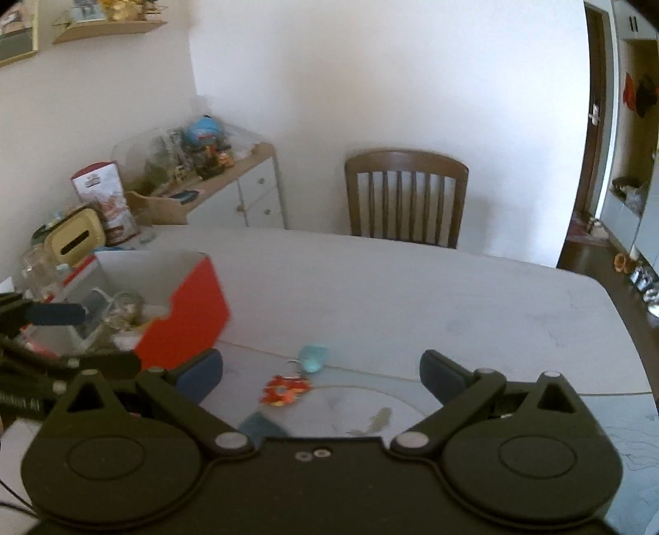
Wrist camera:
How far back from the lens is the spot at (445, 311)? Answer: Roughly 0.404 meters.
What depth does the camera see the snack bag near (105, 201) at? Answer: That's 0.630 meters.
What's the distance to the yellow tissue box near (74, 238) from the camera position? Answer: Around 0.563 meters.
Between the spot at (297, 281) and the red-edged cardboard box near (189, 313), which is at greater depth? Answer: The spot at (297, 281) lies farther out.
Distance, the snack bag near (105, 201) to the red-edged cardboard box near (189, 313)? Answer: About 0.553 meters apart.
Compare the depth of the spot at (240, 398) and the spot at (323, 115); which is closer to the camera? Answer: The spot at (240, 398), by the look of it.
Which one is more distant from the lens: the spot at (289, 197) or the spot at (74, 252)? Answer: It would be the spot at (289, 197).
